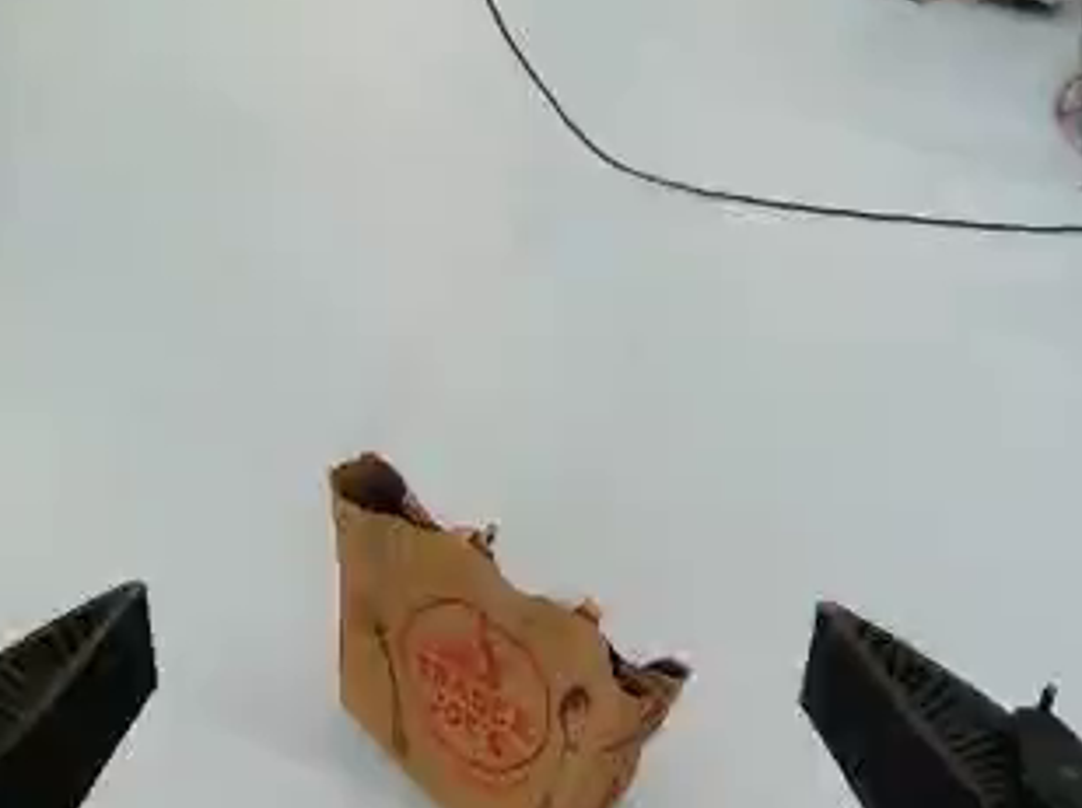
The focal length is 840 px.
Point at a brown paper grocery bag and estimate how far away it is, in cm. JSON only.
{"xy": [488, 683], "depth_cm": 78.1}
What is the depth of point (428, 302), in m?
1.434
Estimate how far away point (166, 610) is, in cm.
106.2
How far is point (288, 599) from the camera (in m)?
1.077
